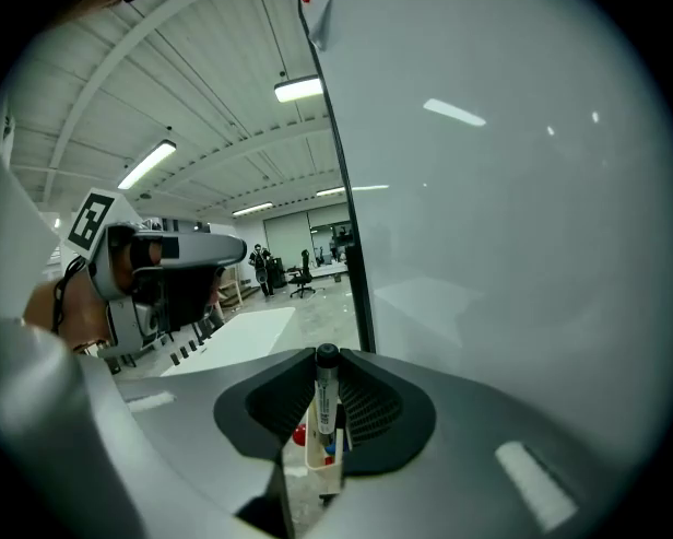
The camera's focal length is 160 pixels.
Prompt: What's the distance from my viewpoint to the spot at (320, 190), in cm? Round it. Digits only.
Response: 403

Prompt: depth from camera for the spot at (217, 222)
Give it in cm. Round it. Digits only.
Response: 398

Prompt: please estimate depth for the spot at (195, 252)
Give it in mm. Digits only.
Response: 118

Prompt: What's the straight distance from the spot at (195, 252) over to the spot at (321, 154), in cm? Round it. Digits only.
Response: 349

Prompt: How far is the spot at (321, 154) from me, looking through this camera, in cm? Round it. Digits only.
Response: 281

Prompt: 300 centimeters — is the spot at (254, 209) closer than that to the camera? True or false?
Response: false

